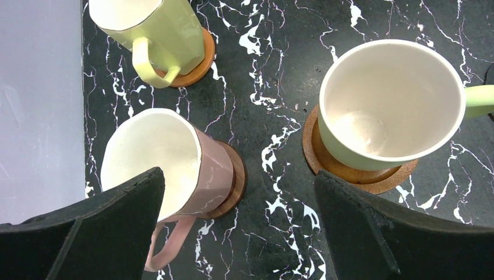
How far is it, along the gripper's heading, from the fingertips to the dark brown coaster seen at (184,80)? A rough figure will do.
18 cm

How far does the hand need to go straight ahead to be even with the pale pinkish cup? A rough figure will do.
5 cm

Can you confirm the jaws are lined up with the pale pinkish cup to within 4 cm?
no

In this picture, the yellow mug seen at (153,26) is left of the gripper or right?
left

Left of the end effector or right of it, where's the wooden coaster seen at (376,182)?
right

